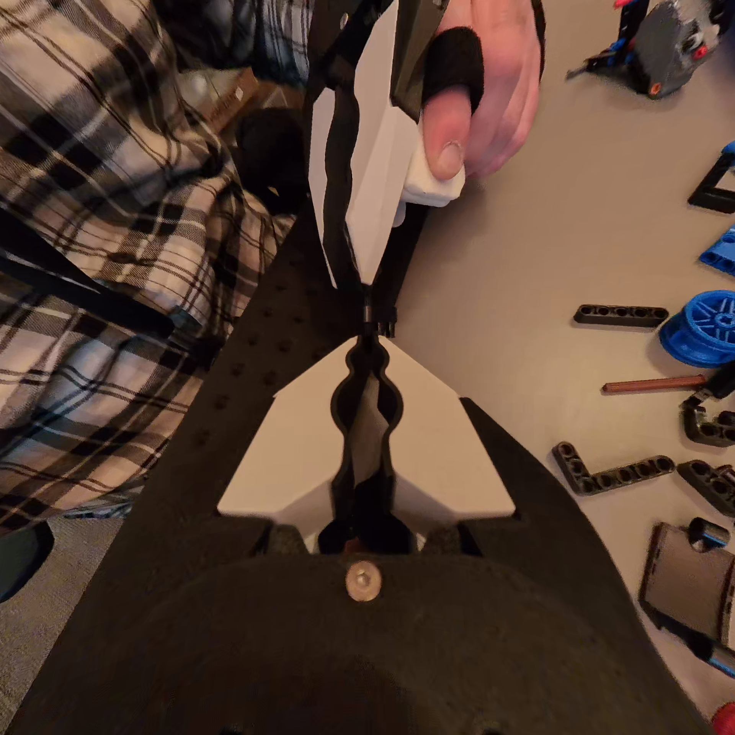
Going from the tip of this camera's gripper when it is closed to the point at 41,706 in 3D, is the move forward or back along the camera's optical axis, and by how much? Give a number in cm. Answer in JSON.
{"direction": "back", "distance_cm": 11.2}

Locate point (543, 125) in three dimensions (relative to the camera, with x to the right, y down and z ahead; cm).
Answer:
(14.2, -19.5, 24.9)

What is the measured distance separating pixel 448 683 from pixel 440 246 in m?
0.223

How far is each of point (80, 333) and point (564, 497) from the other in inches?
8.58

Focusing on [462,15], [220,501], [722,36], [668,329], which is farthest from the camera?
[722,36]

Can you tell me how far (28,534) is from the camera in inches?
11.34

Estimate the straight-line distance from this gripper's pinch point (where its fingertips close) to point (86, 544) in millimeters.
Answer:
1346

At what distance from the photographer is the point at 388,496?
2.93 inches

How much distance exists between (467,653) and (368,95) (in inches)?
6.72

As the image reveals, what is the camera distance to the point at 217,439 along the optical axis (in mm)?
168

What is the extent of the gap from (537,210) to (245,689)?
0.264m

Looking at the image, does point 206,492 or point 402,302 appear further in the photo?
point 402,302

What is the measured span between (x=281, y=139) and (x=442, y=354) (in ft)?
1.564

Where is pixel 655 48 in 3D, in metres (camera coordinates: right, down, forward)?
(0.204, -0.226, 0.218)

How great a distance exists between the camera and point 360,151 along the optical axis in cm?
12.7

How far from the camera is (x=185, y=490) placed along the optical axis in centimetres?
6.7

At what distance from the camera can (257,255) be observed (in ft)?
0.862

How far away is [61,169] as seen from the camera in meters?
0.151

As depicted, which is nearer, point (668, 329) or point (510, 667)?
point (510, 667)

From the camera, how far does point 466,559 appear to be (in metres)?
0.052

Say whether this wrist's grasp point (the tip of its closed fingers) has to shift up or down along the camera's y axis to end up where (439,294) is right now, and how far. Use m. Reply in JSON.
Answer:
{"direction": "up", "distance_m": 0.033}

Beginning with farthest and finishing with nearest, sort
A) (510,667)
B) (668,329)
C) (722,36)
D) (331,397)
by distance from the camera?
1. (722,36)
2. (668,329)
3. (331,397)
4. (510,667)

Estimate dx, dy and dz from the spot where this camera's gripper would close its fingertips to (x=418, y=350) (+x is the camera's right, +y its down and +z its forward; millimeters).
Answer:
(30, 5, 34)

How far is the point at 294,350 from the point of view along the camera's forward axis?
0.597ft

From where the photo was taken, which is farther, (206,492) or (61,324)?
(61,324)

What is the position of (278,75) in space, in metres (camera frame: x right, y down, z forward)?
(-0.089, -0.290, 0.306)

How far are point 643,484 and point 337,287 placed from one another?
0.532 ft
